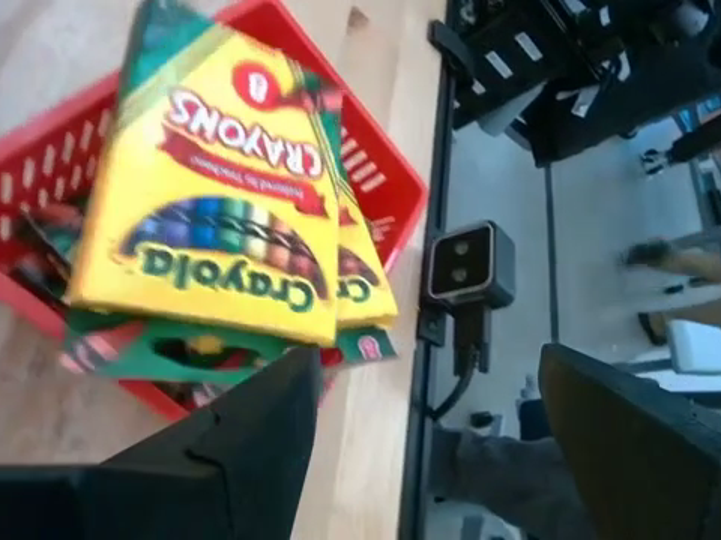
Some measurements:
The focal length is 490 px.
1. What planar nudge makes the fingers point straight at the flat yellow crayon boxes at pixel <227, 195>? No need to be exact. Say it as you would aloud.
Left: six centimetres, then up: three centimetres.
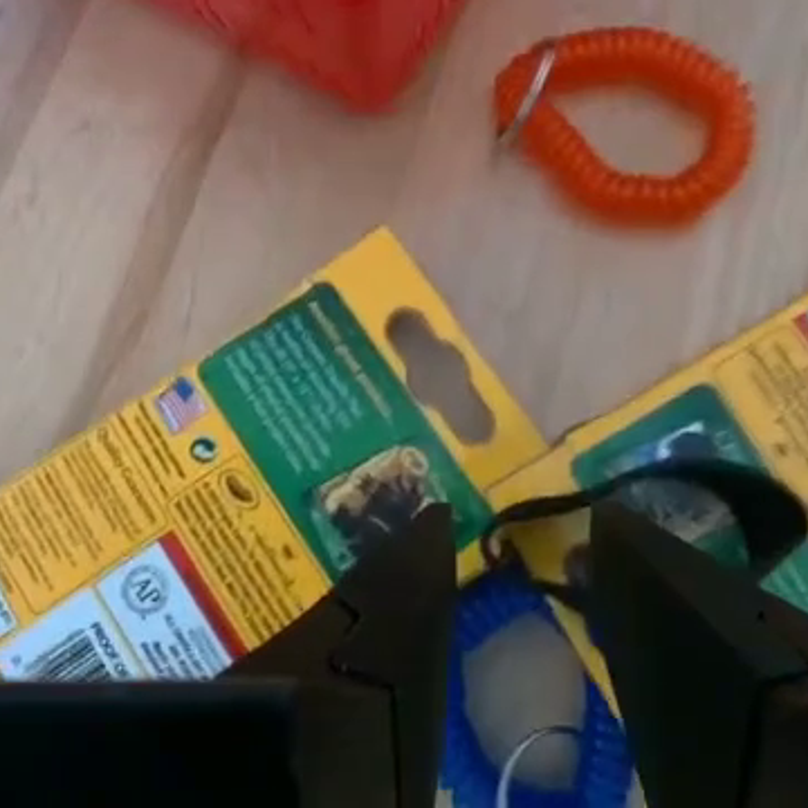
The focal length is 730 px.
2. What planar nudge makes the fingers point straight at the blue coil at pixel <501, 672>? No need to be exact. Say it as you would aloud.
Left: zero centimetres, then down: four centimetres.
